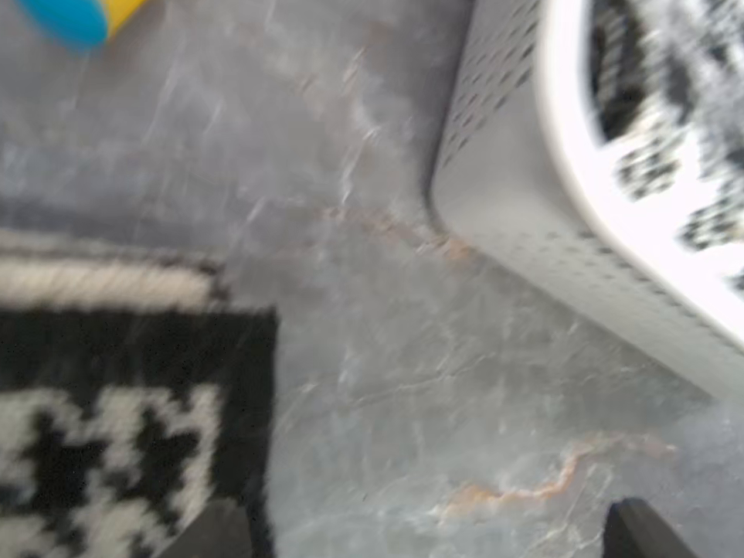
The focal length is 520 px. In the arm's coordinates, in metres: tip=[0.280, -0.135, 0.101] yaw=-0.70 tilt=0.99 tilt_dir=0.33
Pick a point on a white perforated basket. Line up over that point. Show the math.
White perforated basket: at (528, 195)
Where the gripper would land: (242, 484)
Offset right in the picture ~ 0.053 m
Offset up in the picture ~ 0.079 m
Picture right, in the arm's axes = (cos(yaw), sin(yaw)) = (cos(-0.70), sin(-0.70)) = (0.765, -0.644)
Picture up, in the arm's axes = (-sin(yaw), cos(yaw)) = (0.644, 0.765)
Move = offset right * picture right + offset up * picture up = 0.053 * (0.765, -0.644) + 0.079 * (0.644, 0.765) = (0.091, 0.026) m
Goal = tip + move = (0.280, -0.135) + (0.091, 0.026) = (0.371, -0.109) m
Distance to move = sqrt(0.091**2 + 0.026**2) = 0.095 m
Already lined up (within 0.02 m)? 0.095 >= 0.02, so no
